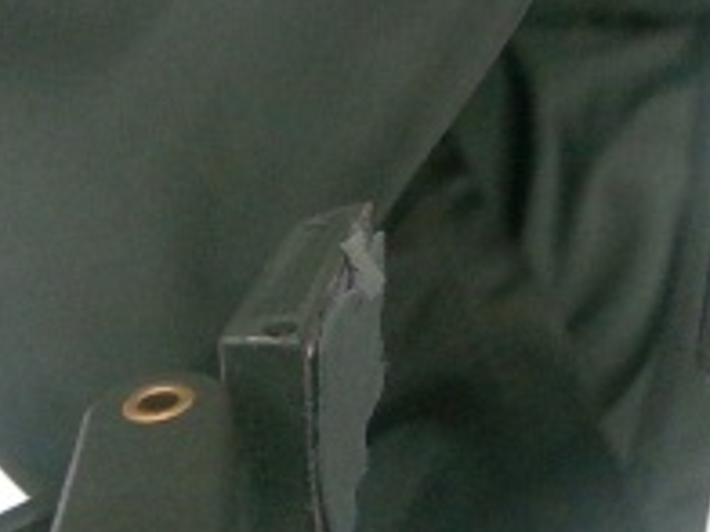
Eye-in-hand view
estimated depth of the surface at (403, 407): 14 cm.
the surface at (34, 443) range from camera: 14 cm.
measured depth of the surface at (30, 468): 14 cm.
closer to viewer the surface at (588, 287) vs the surface at (269, 443): The surface at (269, 443).
estimated depth of the surface at (179, 208): 17 cm.
depth reading for the surface at (487, 34): 18 cm.
